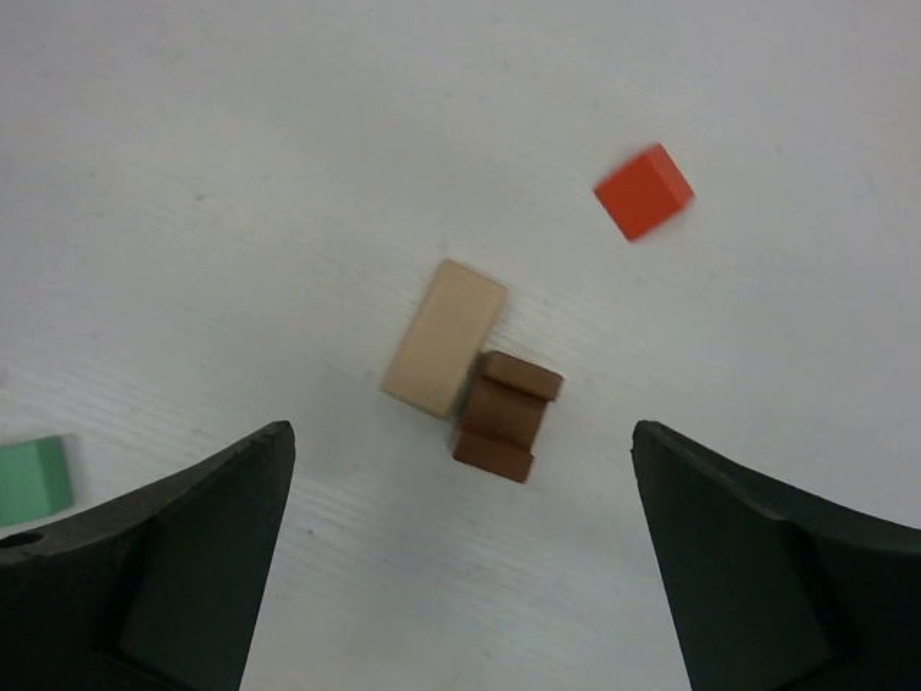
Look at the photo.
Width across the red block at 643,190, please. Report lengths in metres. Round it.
~0.03 metres.
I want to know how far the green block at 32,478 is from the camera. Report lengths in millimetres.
~210 millimetres.
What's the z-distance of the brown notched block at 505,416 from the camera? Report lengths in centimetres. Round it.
~22 centimetres.
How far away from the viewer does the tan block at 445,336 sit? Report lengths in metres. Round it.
~0.22 metres.
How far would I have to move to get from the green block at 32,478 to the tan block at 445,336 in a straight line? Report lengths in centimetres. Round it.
~16 centimetres.
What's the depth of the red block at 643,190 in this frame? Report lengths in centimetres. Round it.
~23 centimetres.
